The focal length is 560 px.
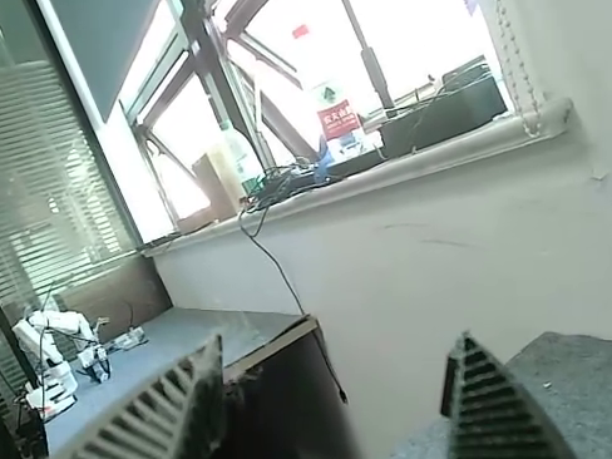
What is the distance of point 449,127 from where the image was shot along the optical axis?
35.16 inches

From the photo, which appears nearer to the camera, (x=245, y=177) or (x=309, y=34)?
(x=309, y=34)

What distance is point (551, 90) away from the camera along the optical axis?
0.672 metres

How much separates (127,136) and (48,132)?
0.314 meters

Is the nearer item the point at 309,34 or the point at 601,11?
the point at 601,11

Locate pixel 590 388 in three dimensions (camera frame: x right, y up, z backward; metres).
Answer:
(0.297, -0.166, -0.602)

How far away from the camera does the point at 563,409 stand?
583 mm

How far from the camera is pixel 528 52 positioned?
681 mm

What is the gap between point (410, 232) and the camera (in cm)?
96.5

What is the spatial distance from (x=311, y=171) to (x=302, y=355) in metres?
0.496

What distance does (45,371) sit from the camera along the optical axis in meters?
1.772

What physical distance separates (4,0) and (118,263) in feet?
3.786

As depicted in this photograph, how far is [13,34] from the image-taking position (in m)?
2.283

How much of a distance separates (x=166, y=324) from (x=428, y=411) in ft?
4.217

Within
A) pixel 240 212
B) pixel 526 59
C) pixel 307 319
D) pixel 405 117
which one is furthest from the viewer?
pixel 240 212

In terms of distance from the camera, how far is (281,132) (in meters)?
1.446

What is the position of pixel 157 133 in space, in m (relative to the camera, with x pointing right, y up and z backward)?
(-0.571, 0.368, -2.169)

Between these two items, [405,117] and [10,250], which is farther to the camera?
[10,250]

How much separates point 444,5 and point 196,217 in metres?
1.379

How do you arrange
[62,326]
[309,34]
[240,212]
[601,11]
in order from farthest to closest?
1. [62,326]
2. [240,212]
3. [309,34]
4. [601,11]

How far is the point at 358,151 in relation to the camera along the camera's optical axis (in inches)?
47.09

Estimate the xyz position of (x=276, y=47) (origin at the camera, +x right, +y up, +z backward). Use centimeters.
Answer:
(-6.9, 42.5, -133.8)

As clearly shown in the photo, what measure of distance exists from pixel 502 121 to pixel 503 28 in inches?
4.54
